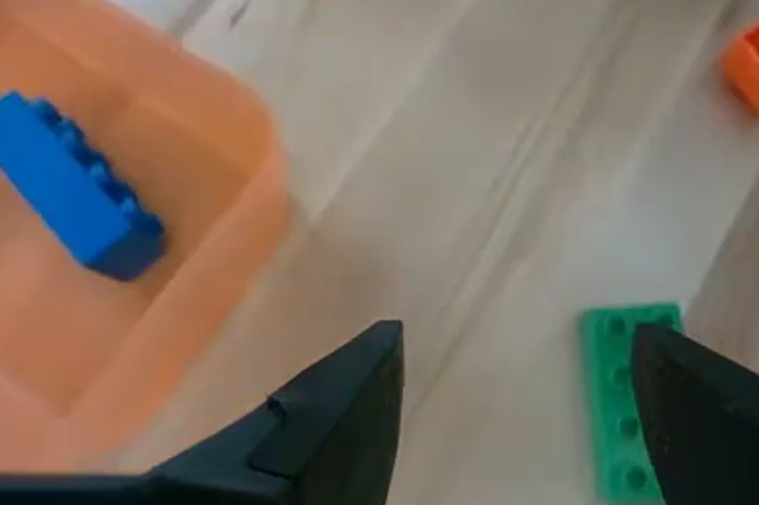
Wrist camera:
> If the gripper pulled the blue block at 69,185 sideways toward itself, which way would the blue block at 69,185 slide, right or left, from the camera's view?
Right.
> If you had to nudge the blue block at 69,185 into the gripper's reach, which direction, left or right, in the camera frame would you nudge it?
Right.
